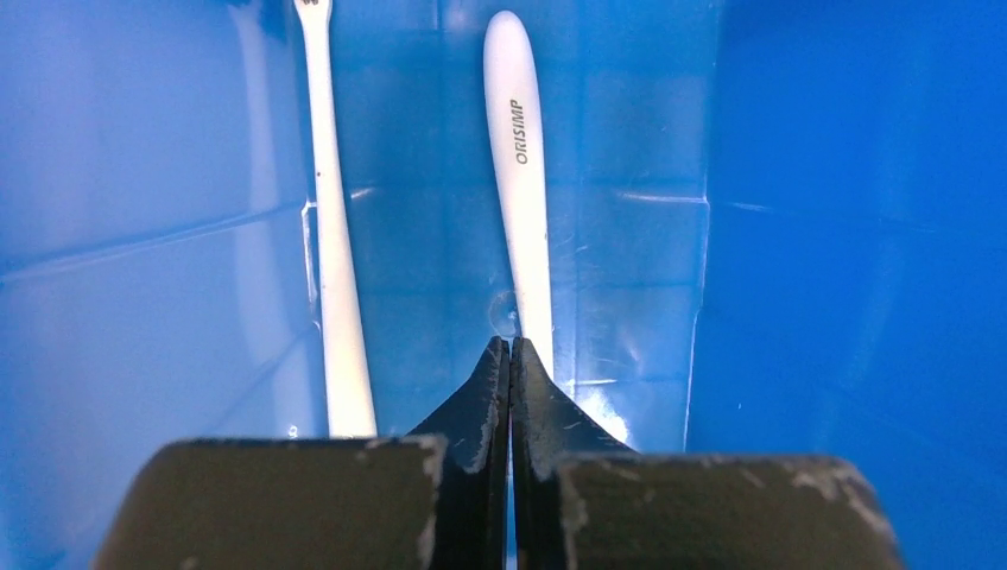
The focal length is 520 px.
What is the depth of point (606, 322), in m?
0.176
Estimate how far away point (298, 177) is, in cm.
14.6
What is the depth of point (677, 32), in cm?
15.9
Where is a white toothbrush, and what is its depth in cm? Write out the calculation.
Pixel: (508, 62)
Edges: (499, 195), (544, 190)
Span in the image = √((544 − 499)² + (195 − 190)²) = 45 px
Physical span ≈ 1.3 cm
Depth = focal length × physical span ÷ span in the image = 520 × 1.3 ÷ 45 = 15.0 cm
